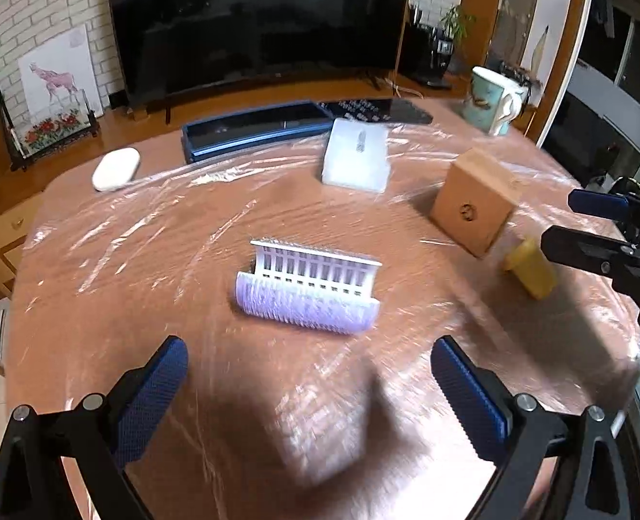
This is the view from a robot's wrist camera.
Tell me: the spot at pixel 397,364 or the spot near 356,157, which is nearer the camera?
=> Looks like the spot at pixel 397,364.
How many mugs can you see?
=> One mug
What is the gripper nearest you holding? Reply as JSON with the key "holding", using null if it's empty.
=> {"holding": null}
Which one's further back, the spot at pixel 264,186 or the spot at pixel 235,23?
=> The spot at pixel 235,23 is more distant.
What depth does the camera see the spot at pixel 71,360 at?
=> 0.130 metres, roughly.
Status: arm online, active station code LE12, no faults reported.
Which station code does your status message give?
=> The active station code is LE12.
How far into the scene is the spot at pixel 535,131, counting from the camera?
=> About 1.785 metres.
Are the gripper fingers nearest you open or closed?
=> Open
